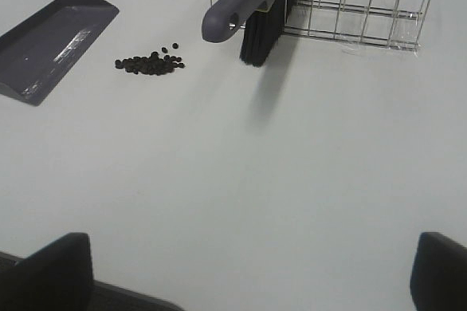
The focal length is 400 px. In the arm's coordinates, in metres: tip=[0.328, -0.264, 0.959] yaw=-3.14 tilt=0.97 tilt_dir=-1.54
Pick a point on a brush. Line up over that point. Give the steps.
Brush: at (260, 3)
Spot straight below the gripper: below the image
Offset right in the image: about 0.009 m
Offset up in the image: about 0.351 m
Image right, in the arm's axes = (cos(yaw), sin(yaw)) = (cos(-3.14), sin(-3.14)) = (-1.000, -0.002)
Image up, in the arm's axes = (-sin(yaw), cos(yaw)) = (0.002, -1.000)
Move = offset right * image right + offset up * image up = 0.009 * (-1.000, -0.002) + 0.351 * (0.002, -1.000) = (-0.008, -0.351) m
New position = tip + move = (0.328, -0.264) + (-0.008, -0.351) = (0.320, -0.615) m
Distance to move = sqrt((-0.008)^2 + (-0.351)^2) = 0.351 m
Lined up before the move (within 0.02 m)? 0.351 >= 0.02, so no
